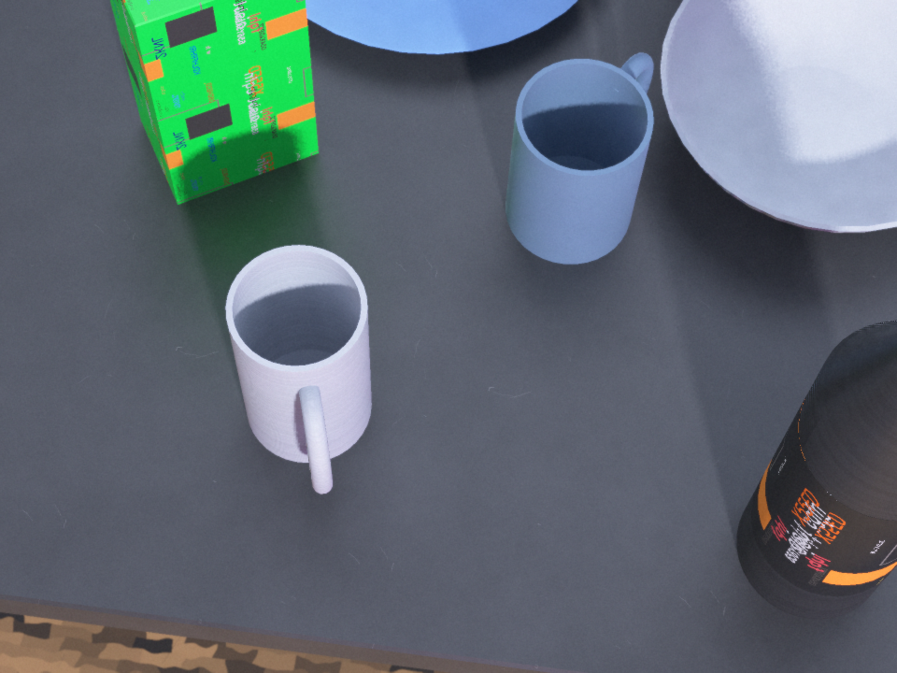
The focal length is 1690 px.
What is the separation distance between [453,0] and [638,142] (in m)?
0.174

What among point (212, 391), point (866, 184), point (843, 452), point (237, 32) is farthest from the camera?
point (866, 184)

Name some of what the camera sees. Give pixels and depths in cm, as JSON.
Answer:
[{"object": "mug", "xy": [302, 328], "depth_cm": 87.5}]

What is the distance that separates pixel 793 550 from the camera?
782 millimetres

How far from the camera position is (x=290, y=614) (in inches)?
33.08

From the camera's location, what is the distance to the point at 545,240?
0.912 metres

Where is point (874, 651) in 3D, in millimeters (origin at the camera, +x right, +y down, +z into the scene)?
(212, 156, 840)

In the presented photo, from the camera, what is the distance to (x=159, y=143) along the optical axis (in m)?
0.902

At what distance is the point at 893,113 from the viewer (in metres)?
0.971

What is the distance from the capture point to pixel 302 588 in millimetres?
846

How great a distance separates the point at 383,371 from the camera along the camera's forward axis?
0.898m

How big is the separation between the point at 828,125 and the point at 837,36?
0.192 feet

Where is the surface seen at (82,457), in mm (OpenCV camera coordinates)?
(-189, 63, 873)

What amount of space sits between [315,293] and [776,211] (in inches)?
10.30

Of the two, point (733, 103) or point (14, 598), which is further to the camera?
point (733, 103)

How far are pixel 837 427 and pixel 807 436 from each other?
0.031 m

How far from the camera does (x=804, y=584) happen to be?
805 mm

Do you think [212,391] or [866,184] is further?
[866,184]
